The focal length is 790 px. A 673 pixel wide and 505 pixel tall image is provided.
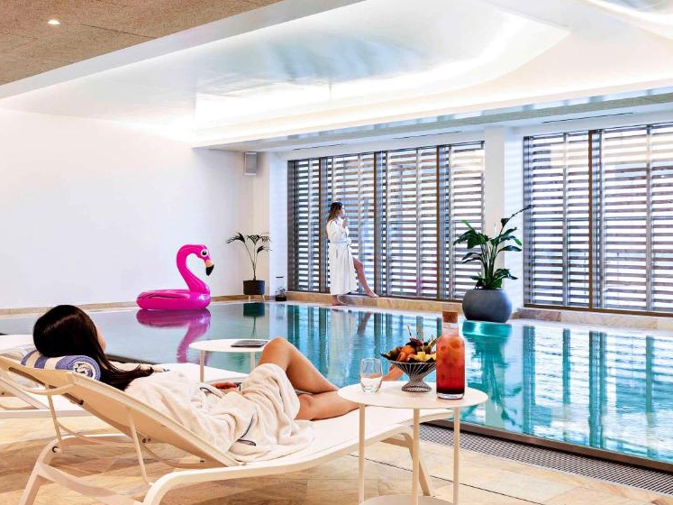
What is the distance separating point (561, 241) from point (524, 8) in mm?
4734

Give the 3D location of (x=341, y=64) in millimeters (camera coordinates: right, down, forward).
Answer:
(54, -2344, 9958)

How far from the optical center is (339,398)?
3.70 metres

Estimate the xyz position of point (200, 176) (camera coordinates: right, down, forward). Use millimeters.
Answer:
(-2562, -1431, 14871)

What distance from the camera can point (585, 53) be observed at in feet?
30.7

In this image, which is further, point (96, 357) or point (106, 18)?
point (106, 18)

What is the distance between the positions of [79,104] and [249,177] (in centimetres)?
435

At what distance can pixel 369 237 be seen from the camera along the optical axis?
14433mm

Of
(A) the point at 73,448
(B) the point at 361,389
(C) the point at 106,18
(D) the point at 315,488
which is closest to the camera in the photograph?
(B) the point at 361,389

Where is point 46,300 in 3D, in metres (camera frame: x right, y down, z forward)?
(-4.74, 0.79, 12.80)

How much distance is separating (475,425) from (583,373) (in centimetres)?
231

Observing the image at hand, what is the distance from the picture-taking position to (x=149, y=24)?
5971mm

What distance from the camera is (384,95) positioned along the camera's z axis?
11814mm

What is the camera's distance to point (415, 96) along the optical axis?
1142cm

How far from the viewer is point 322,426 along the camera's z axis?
3.46m

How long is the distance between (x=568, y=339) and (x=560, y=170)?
12.1 ft

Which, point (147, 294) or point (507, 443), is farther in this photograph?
point (147, 294)

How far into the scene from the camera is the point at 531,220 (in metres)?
12.2

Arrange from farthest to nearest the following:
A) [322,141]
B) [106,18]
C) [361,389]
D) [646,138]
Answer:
[322,141]
[646,138]
[106,18]
[361,389]

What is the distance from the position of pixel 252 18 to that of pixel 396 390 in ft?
12.5

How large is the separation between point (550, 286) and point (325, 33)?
18.6 feet

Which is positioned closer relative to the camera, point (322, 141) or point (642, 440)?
point (642, 440)

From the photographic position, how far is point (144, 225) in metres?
14.1
